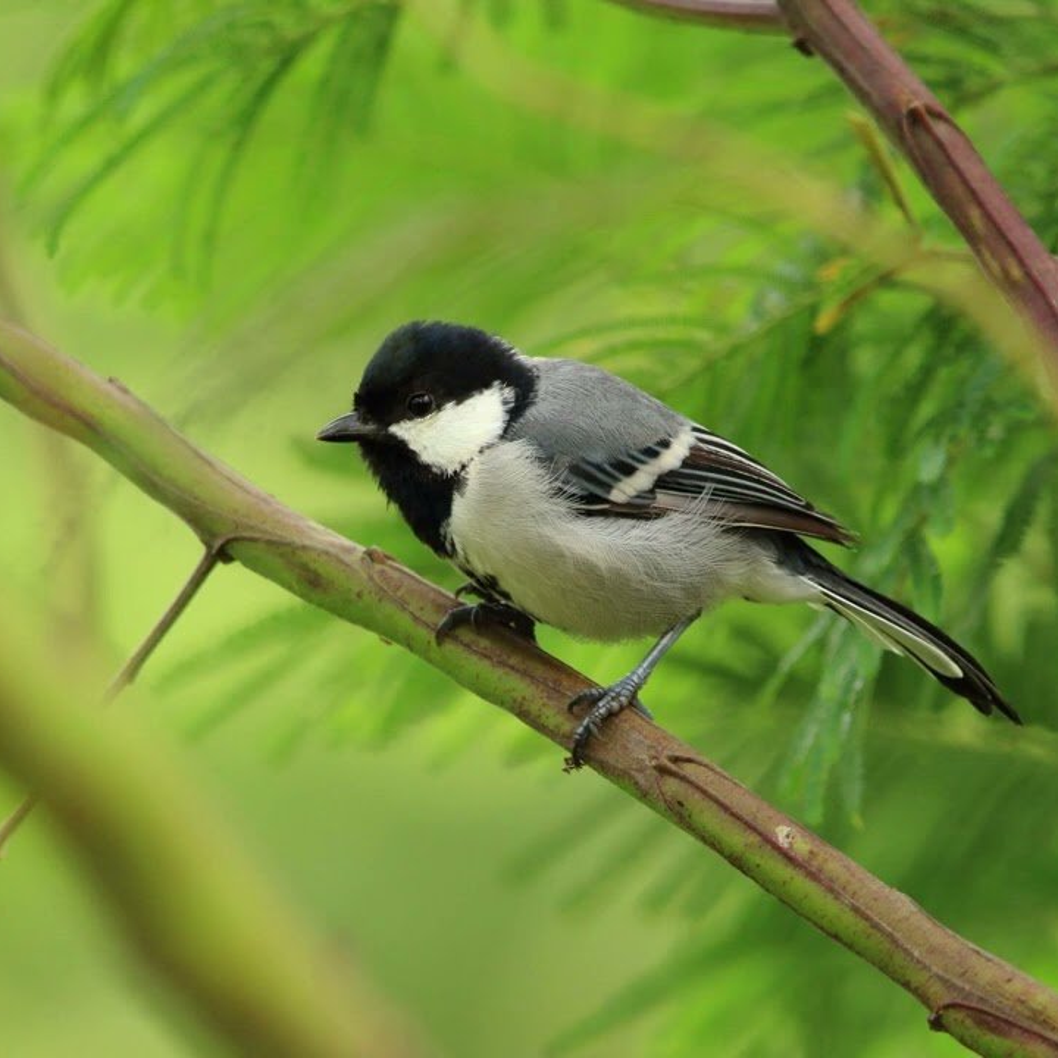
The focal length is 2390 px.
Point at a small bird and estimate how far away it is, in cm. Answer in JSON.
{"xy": [598, 509], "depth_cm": 44.3}
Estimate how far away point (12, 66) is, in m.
0.484
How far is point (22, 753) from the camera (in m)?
0.368
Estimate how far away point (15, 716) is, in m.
0.371
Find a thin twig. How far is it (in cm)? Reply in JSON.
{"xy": [13, 816], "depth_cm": 36.0}
